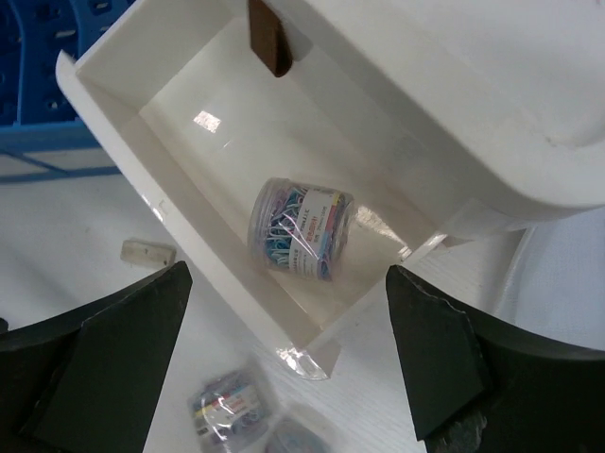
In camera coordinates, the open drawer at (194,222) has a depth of 22.5 cm.
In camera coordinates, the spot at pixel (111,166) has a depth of 38.3 cm.
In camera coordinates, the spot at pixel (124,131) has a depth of 24.2 cm.
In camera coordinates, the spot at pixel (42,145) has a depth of 30.3 cm.
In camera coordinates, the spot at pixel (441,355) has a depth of 9.2 cm.
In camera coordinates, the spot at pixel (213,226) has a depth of 24.7 cm.
